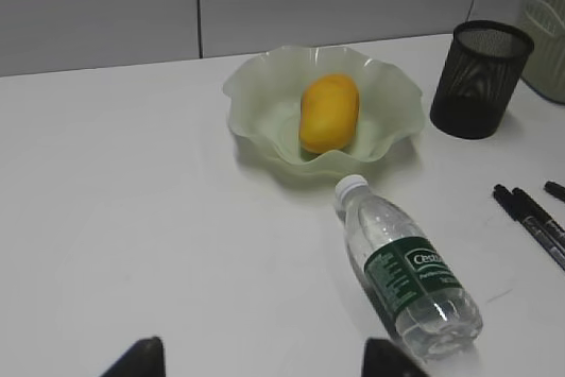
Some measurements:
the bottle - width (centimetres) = 5.5
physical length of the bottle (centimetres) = 17.5
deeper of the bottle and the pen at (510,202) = pen
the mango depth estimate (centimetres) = 54.4
